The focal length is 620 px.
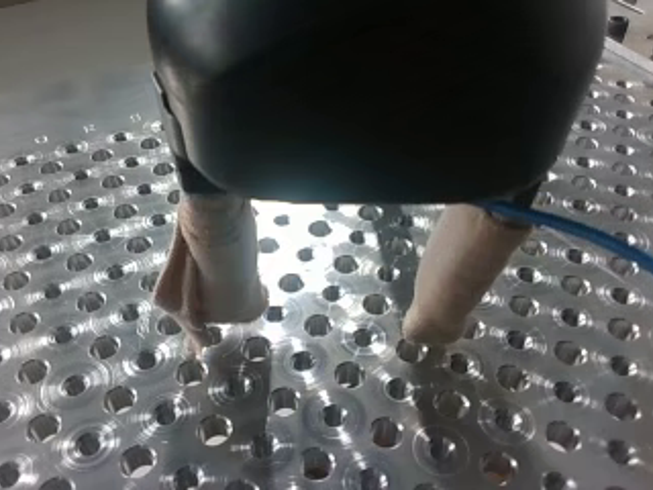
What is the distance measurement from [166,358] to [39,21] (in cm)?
26.7

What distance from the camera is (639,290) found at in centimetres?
19.7

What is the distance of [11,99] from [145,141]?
7.8 cm

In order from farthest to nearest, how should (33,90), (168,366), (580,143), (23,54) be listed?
(23,54)
(33,90)
(580,143)
(168,366)

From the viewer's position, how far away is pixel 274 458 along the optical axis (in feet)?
0.50

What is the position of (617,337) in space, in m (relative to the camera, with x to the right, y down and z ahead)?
(0.085, 0.027, 0.183)

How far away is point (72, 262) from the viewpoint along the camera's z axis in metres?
0.21

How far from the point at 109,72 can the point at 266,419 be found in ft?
0.71

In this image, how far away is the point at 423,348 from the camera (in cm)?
18.0

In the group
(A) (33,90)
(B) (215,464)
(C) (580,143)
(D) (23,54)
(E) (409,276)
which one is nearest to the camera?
(B) (215,464)

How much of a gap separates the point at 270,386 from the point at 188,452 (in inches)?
1.09

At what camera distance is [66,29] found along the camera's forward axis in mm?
347

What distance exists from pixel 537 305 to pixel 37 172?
192 mm

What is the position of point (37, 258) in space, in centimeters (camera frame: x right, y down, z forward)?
(-9.8, 0.5, 20.8)

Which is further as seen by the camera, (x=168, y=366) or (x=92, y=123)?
(x=92, y=123)

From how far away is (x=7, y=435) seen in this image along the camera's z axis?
158 millimetres

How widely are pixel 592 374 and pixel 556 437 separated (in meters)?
0.03

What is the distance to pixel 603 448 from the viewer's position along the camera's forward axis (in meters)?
0.16

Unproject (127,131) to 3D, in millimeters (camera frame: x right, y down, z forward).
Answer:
(-86, -49, 266)

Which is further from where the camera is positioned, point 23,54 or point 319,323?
point 23,54

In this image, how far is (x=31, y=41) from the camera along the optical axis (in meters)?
0.34

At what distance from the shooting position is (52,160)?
0.821 feet

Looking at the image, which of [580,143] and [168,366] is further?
[580,143]
